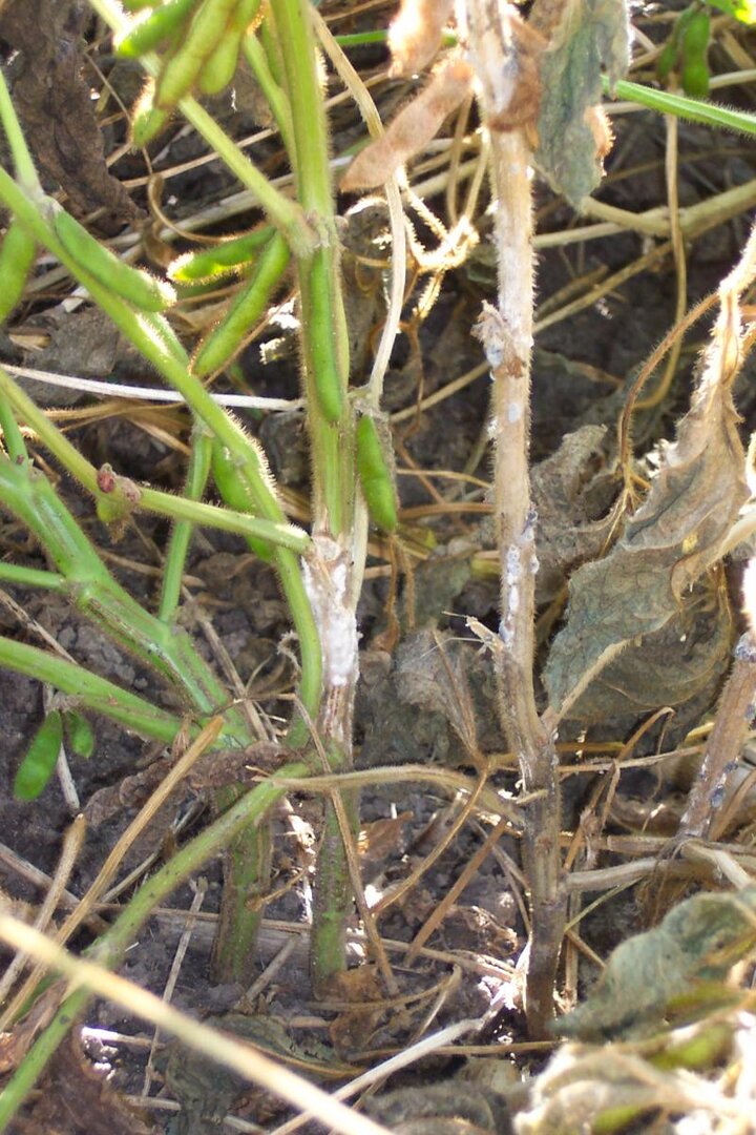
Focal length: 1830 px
Input: How long is the hairy soybean pod at pixel (323,339) in actual size?
Output: approximately 4.3cm
